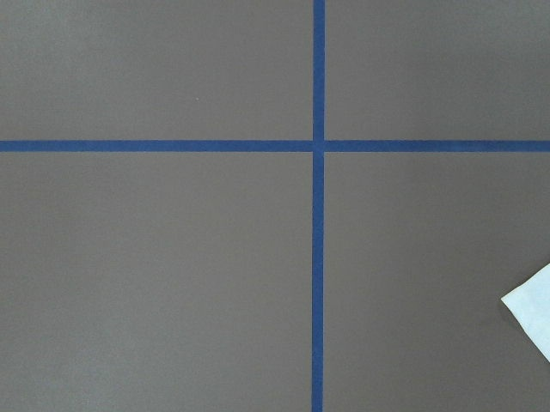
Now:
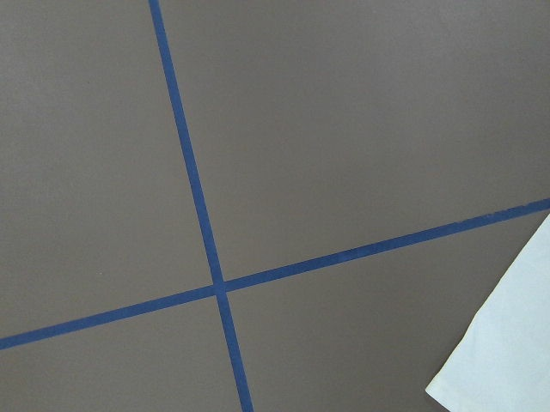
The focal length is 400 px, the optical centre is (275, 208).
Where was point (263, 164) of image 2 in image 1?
[397, 24]
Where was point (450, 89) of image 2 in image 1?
out of view
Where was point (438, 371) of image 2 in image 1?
[520, 284]
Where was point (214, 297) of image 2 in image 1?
[311, 152]
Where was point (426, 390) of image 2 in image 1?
[503, 298]
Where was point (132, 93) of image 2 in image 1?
out of view
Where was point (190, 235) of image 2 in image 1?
[300, 83]
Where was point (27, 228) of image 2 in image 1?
[128, 33]
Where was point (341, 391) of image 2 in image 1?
[416, 279]
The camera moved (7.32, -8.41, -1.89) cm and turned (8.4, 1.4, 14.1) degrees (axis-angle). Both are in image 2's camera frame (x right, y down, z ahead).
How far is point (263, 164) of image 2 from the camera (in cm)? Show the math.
In image 1: (397, 24)
Lens distortion: small
Corrected for the turn = (397, 24) rotated by (-8.4, -1.4, -14.1) degrees = (341, 70)
Parallax in y = 70 - 164 = -94 px
Pixels from centre = 70 - 208 = -138 px
Depth = (focal length × move down - pixels from centre × move ahead) / parallax = (400 × (-8.41) - (-138) × (-1.89)) / (-94) = (-3364 - 260.82) / (-94) = -3624.82 / (-94) = 38.6 cm
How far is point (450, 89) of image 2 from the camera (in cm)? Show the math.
In image 1: out of view, so can't triangulate
Depth by eye ≈ 39.3 cm
